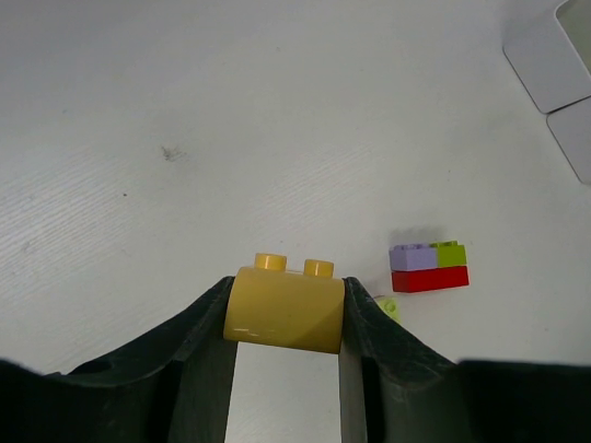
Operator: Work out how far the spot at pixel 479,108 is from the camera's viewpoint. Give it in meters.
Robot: 0.457m
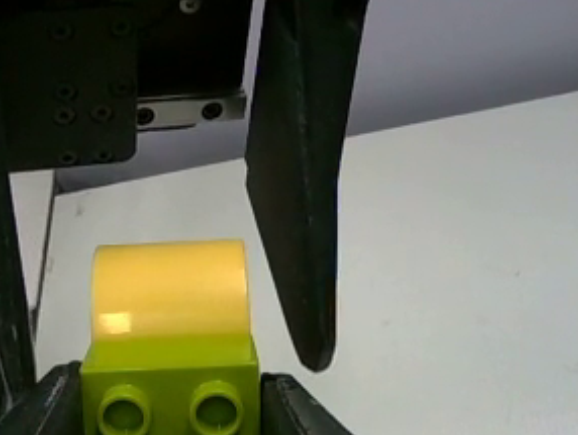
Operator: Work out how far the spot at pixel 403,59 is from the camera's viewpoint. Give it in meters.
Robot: 0.779m
